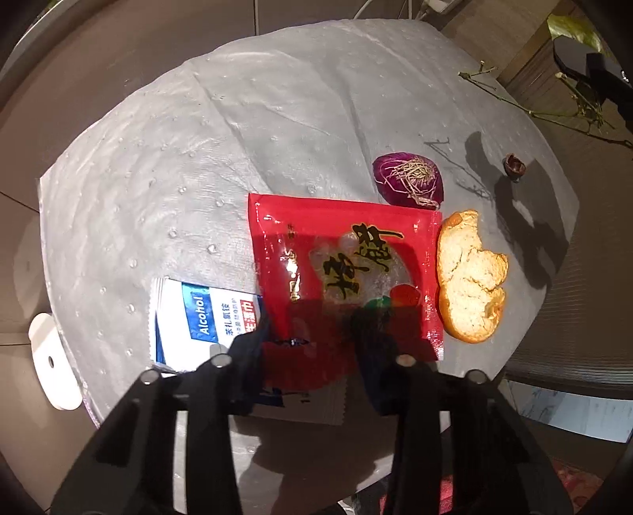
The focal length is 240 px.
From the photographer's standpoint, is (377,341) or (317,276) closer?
(377,341)

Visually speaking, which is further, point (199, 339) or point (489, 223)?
point (489, 223)

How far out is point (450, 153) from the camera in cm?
15.9

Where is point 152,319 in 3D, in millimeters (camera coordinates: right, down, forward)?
(-92, 36, 116)

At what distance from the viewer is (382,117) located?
0.519 ft

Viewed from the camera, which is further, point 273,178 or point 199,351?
point 273,178

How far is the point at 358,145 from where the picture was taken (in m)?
0.15

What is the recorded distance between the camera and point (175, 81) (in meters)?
0.15

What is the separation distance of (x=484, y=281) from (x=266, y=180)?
15.6 cm

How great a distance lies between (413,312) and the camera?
12.1 centimetres

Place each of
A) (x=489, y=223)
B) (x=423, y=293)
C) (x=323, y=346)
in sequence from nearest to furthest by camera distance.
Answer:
1. (x=323, y=346)
2. (x=423, y=293)
3. (x=489, y=223)

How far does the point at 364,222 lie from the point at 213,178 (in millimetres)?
95

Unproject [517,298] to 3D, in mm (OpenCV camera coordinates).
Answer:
(167, 33, 143)

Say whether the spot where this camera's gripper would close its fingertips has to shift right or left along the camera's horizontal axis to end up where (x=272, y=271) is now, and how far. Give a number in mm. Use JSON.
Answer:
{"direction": "left", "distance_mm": 18}

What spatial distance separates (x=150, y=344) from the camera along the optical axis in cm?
11.5

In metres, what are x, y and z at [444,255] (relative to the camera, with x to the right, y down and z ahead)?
(0.082, -0.001, 0.136)

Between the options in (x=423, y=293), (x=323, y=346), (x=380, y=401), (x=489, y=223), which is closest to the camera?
(x=380, y=401)

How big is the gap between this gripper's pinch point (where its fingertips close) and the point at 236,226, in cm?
6.7

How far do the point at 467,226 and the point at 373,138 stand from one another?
0.288 feet

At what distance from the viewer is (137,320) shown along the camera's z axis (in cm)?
11.6

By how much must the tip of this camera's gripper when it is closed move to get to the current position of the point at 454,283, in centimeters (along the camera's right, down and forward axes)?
(9.0, -1.9, 0.5)

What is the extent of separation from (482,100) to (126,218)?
14.29 inches

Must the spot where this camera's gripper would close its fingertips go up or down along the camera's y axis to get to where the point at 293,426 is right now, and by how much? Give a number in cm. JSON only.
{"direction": "down", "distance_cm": 6.1}

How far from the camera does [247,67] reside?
0.519 ft

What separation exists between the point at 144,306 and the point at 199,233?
0.06 meters

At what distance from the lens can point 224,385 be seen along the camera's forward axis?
6.9cm

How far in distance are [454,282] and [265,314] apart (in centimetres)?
11.6
